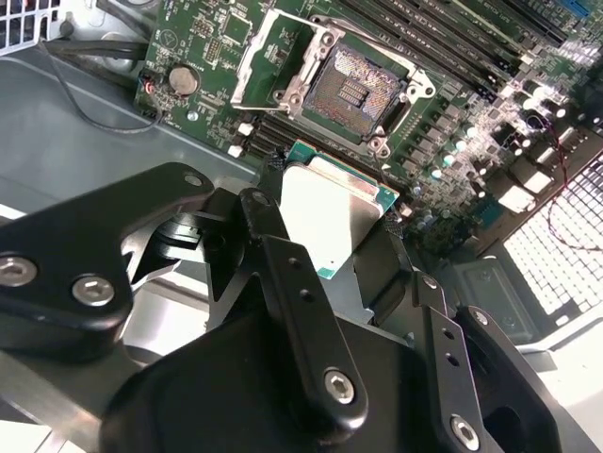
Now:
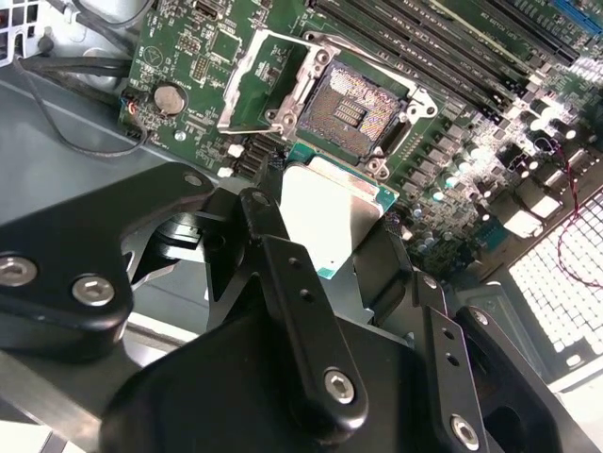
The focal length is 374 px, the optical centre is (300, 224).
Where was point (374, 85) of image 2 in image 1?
[376, 66]
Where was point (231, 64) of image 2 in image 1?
[242, 46]
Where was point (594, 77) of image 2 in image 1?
[582, 59]
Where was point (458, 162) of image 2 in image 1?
[455, 141]
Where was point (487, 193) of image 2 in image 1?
[483, 171]
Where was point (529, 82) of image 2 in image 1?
[521, 62]
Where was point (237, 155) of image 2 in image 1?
[247, 133]
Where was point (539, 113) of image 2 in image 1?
[531, 93]
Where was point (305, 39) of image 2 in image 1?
[312, 21]
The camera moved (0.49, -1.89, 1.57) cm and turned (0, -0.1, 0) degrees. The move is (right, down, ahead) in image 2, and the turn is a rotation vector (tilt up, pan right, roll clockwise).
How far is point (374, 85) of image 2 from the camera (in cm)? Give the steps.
Same point in image 1: (376, 66)
Lens distortion: small
Without the rotation = (376, 66) rotated by (0, 0.1, 0) degrees = (377, 66)
Shift in y = 66 - 85 = -19 px
Pixels from centre = 66 - 224 = -158 px
Depth = (focal length · move down - pixels from centre · move ahead) / shift = (374 · (-1.89) - (-158) · 1.57) / (-19) = (-706.86 - (-248.06)) / (-19) = -458.8 / (-19) = 24.1 cm
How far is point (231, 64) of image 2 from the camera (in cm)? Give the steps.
Same point in image 1: (242, 46)
Lens distortion: small
Without the rotation = (242, 46) rotated by (0, 0.1, 0) degrees = (243, 46)
Shift in y = 46 - 64 = -18 px
Pixels from centre = 46 - 224 = -178 px
Depth = (focal length · move down - pixels from centre · move ahead) / shift = (374 · (-1.89) - (-178) · 1.57) / (-18) = (-706.86 - (-279.46)) / (-18) = -427.4 / (-18) = 23.7 cm
